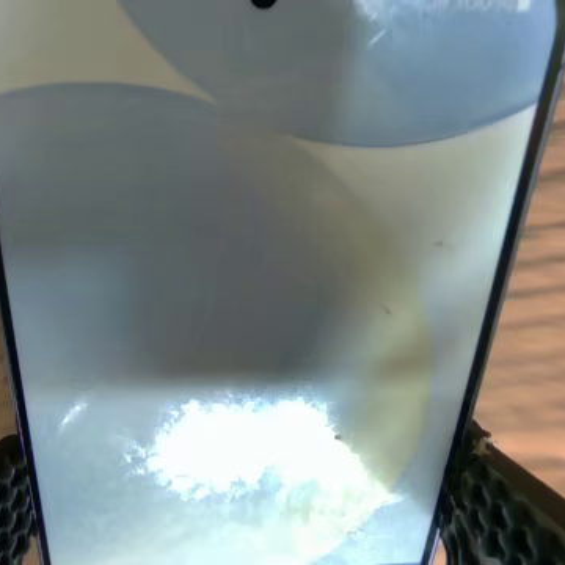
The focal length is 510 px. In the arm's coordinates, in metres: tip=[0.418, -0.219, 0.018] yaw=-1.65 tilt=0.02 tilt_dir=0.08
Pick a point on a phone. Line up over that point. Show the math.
Phone: at (259, 157)
Going straight down, the gripper lands at: (212, 463)
Gap right in the image ≈ 0.007 m
Gap up in the image ≈ 0.057 m
Image right, in the arm's axes = (cos(yaw), sin(yaw)) = (cos(-1.65), sin(-1.65)) = (-0.079, -0.997)
Image up, in the arm's axes = (-sin(yaw), cos(yaw)) = (0.997, -0.079)
Move = gap right * image right + gap up * image up = 0.007 * (-0.079, -0.997) + 0.057 * (0.997, -0.079) = (0.056, -0.011) m
Goal = tip + move = (0.418, -0.219) + (0.056, -0.011) = (0.474, -0.230) m
Distance to move = sqrt(0.056^2 + (-0.011)^2) = 0.057 m
Lined up before moving (within 0.02 m)? 0.057 >= 0.02, so no
